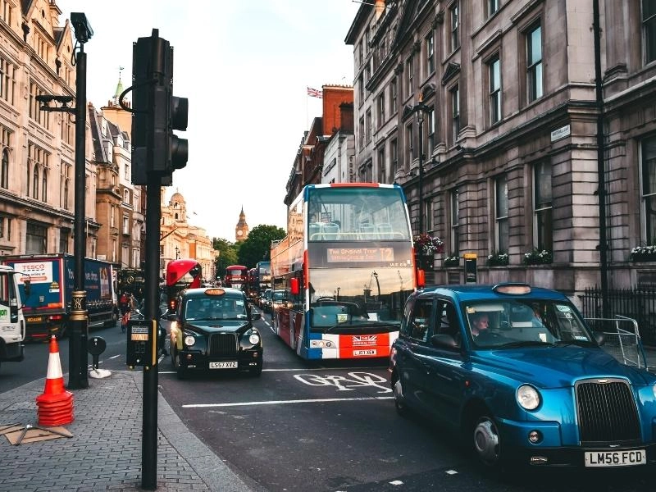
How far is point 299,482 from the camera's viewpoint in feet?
18.6

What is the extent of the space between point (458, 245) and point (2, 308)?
66.0 feet

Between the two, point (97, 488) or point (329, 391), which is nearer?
point (97, 488)

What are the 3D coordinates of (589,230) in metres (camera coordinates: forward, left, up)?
(18.56, -8.03, 0.49)

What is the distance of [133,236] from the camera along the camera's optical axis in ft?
229

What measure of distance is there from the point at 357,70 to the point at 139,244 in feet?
120

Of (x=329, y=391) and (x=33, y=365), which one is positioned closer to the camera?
(x=329, y=391)

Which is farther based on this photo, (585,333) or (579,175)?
(579,175)

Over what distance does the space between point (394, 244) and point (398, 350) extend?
19.6 ft

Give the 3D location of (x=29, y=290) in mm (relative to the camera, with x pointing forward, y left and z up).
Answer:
(13719, 6768, -1012)

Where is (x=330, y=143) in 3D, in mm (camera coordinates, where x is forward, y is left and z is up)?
(58625, -278, 9878)

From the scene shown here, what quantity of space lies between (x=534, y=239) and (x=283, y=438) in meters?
16.2

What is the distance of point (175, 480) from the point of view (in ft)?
17.7

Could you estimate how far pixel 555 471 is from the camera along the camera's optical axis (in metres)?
5.76

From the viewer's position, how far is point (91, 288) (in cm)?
2772

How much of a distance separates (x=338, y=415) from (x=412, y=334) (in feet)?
5.77

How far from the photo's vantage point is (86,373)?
10.5m

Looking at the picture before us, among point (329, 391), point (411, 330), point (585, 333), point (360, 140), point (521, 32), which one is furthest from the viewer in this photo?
point (360, 140)

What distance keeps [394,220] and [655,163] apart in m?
7.90

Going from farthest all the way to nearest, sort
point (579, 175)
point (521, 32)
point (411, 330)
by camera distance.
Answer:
point (521, 32) → point (579, 175) → point (411, 330)

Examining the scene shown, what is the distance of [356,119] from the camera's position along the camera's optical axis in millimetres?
50031

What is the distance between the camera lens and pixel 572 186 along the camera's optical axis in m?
18.7

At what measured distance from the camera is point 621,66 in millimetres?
17312
